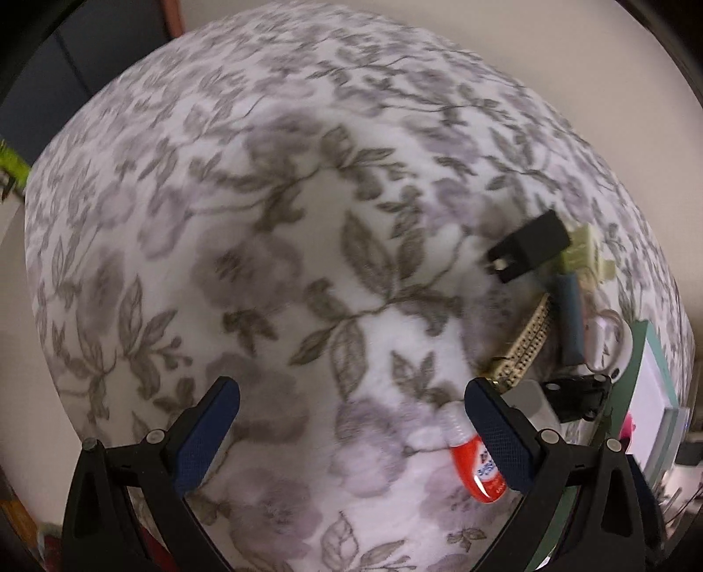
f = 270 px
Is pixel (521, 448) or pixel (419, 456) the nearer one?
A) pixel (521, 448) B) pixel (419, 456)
A
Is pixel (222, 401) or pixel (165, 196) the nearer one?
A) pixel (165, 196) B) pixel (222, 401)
B
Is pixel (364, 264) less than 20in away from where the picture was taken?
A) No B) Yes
B
